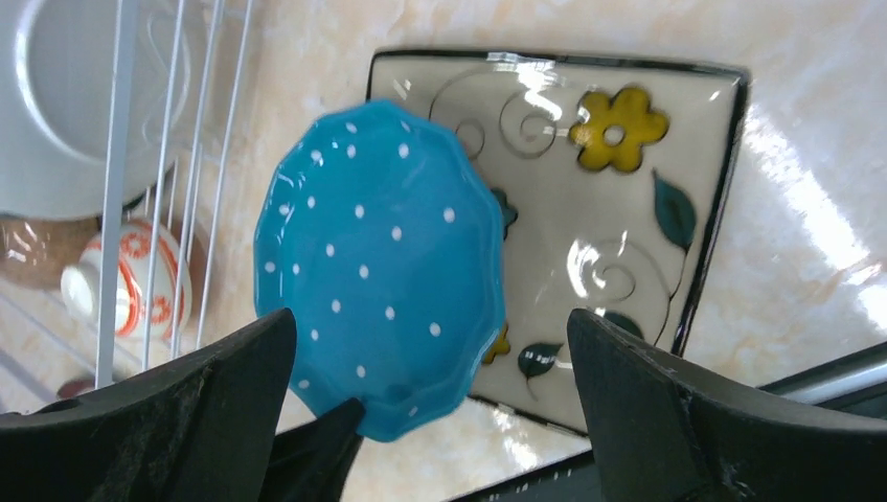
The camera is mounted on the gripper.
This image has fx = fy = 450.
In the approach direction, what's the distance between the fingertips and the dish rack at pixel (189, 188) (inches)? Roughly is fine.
9 inches
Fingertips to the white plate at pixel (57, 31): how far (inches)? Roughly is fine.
10 inches
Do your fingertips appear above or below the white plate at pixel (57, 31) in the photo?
below
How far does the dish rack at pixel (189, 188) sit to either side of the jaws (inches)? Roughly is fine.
left by 9 inches
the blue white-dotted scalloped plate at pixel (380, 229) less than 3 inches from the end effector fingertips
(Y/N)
N
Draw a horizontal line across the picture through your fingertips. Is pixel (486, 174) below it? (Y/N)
N
